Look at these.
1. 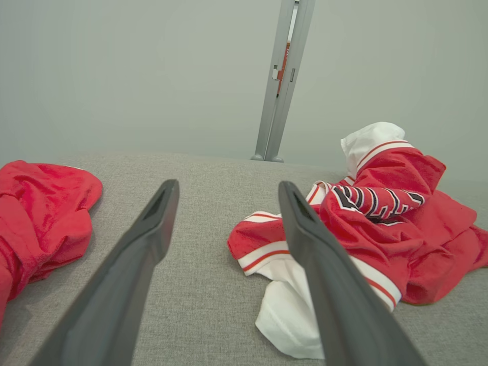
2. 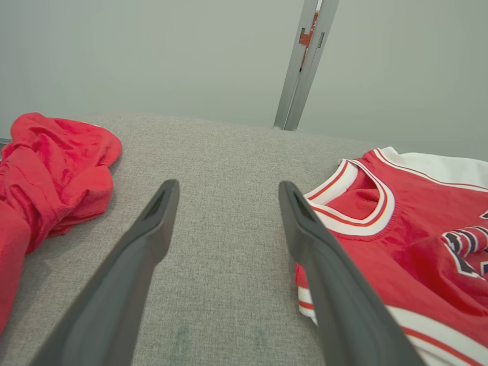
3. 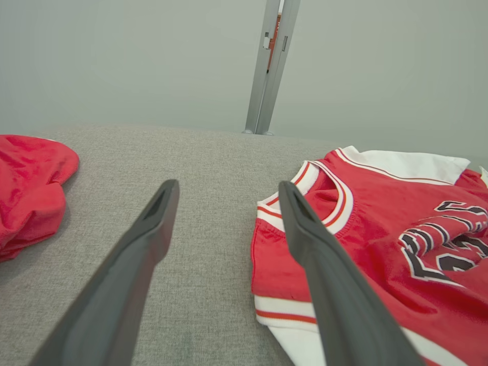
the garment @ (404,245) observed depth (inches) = 7.9
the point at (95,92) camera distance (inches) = 24.5
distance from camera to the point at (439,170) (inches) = 13.6
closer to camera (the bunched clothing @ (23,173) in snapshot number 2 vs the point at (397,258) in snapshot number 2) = bunched clothing @ (23,173) in snapshot number 2
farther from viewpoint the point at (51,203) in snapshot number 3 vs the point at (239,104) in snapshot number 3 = point at (239,104) in snapshot number 3
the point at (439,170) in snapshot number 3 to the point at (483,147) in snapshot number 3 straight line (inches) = 30.8
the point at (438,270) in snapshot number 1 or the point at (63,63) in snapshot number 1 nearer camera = point at (438,270) in snapshot number 1
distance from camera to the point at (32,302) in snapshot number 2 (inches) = 5.9
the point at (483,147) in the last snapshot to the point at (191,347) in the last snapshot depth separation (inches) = 28.7
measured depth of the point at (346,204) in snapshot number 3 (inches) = 10.7
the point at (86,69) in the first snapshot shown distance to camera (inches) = 23.7
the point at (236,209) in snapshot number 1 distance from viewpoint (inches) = 12.4
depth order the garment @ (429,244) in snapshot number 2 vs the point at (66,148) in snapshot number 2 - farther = point at (66,148) in snapshot number 2
